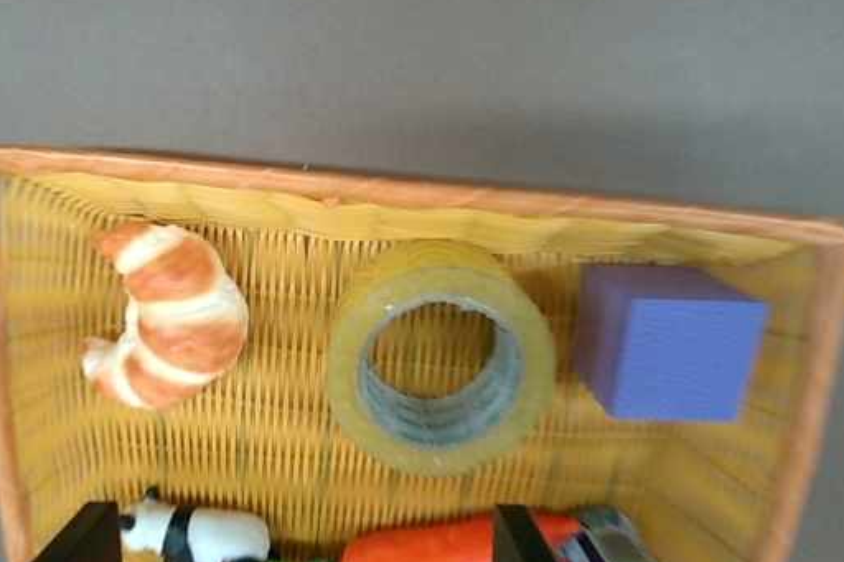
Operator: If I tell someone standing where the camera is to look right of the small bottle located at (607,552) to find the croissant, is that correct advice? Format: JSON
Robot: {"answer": "no"}
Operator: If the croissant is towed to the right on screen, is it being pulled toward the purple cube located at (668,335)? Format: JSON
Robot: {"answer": "yes"}
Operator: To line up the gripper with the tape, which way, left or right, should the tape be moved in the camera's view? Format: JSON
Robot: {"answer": "left"}
